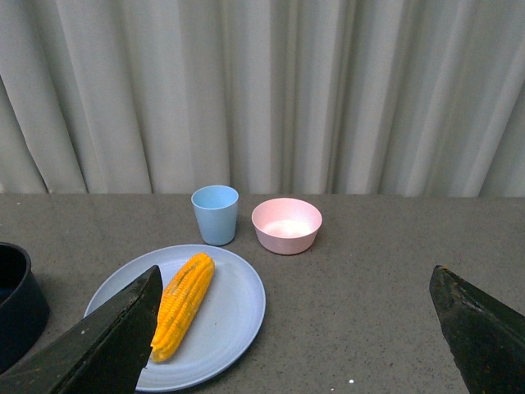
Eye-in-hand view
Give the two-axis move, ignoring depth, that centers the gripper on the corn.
106 mm to the left / 228 mm down

